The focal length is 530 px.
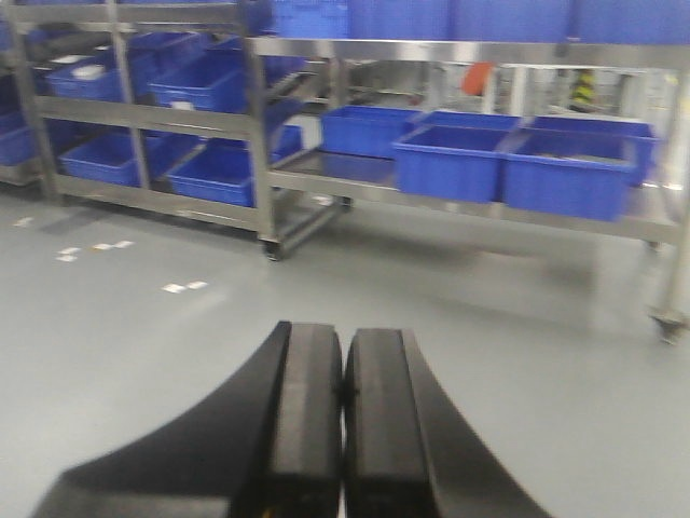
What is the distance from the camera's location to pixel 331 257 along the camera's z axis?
2326mm

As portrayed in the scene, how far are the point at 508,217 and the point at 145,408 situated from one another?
1.286 m

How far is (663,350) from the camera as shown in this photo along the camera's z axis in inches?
65.76

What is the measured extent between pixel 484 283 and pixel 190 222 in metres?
1.497

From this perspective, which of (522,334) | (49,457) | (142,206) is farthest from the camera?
(142,206)

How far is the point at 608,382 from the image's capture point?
1.525 m

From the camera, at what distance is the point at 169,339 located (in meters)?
1.774

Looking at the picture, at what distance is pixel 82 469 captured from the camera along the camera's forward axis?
0.063m

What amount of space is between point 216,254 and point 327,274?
1.783 ft

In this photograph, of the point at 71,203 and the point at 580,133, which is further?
the point at 71,203

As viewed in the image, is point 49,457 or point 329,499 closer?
point 329,499

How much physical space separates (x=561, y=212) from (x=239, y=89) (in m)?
1.420

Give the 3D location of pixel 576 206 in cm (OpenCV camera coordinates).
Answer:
(77.9, -9.1, 171.3)

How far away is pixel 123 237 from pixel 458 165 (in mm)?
1635

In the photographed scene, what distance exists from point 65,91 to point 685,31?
2595mm

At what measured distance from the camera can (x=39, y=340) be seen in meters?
1.810

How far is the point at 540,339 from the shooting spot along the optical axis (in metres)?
1.717

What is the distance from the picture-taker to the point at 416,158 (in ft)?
6.118

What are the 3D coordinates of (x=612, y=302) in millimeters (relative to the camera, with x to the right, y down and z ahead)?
(1000, 241, 1913)

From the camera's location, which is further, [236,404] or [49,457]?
[49,457]

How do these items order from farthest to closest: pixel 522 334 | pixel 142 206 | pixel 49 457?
pixel 142 206
pixel 522 334
pixel 49 457

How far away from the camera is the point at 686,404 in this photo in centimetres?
131.6

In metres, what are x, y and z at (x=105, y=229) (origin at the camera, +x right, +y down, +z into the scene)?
(-1.135, -0.030, 2.671)
